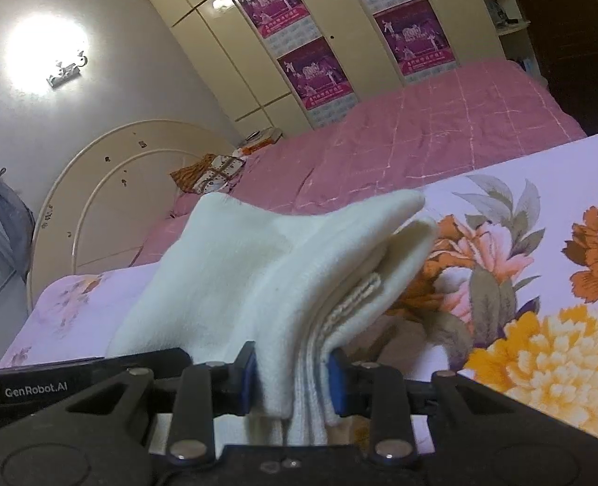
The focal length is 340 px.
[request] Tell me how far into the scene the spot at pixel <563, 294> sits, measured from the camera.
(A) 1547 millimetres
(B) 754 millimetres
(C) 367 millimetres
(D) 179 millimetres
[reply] (D) 179 millimetres
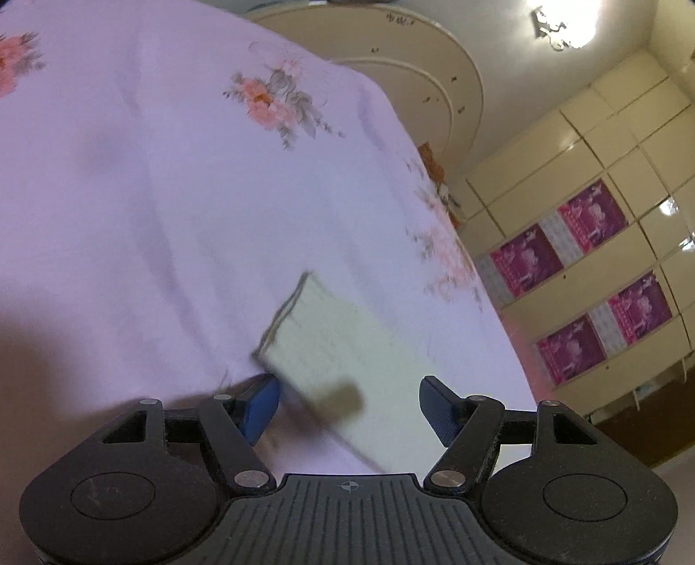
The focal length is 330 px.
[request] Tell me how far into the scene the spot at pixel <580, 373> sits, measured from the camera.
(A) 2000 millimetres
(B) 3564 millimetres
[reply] (A) 2000 millimetres
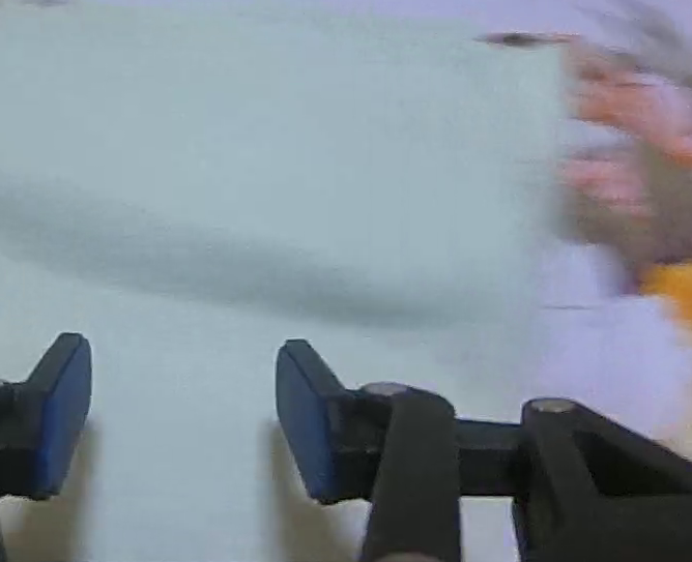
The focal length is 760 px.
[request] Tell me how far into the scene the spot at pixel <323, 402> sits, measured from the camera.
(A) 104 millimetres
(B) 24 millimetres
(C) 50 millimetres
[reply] (A) 104 millimetres
